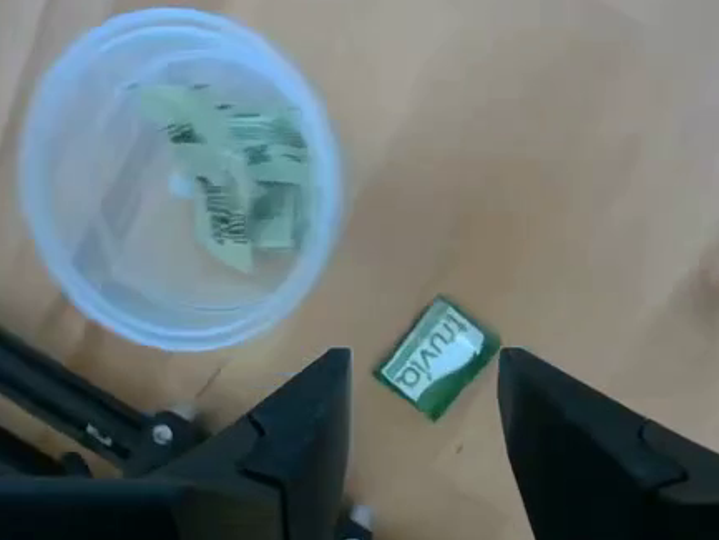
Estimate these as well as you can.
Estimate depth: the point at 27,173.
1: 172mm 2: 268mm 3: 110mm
1: 172mm
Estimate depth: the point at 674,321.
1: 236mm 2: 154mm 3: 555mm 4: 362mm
1: 236mm
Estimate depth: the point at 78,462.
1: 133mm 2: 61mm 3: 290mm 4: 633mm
3: 290mm
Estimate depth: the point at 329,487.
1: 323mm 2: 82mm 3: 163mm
2: 82mm
